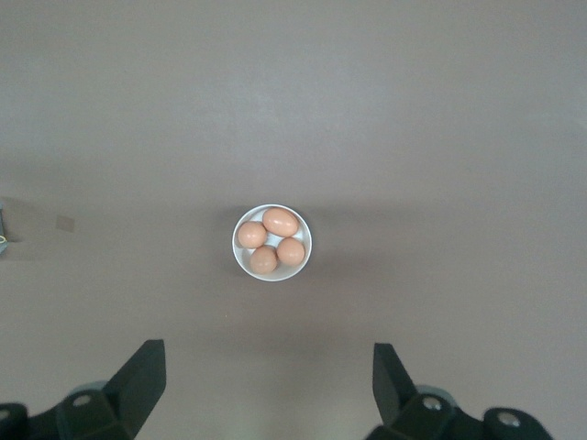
Can you measure the point at 141,30 to the point at 501,203, in cm? Answer in JSON. -> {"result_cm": 61.7}
What's the camera depth reading for the point at 501,203, in cm? Answer in JSON. -> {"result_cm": 57.1}
Camera-wise, the point at 57,394 or the point at 141,30, which is closer? Answer in JSON. -> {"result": "point at 141,30"}
Kindly provide the distance between the point at 440,169 and the point at 57,394. Report lengths in cm. Answer in JSON. -> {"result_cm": 77.3}
What's the distance between the point at 77,235 and the point at 12,170, in cm? Answer in JSON. -> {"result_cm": 13.9}
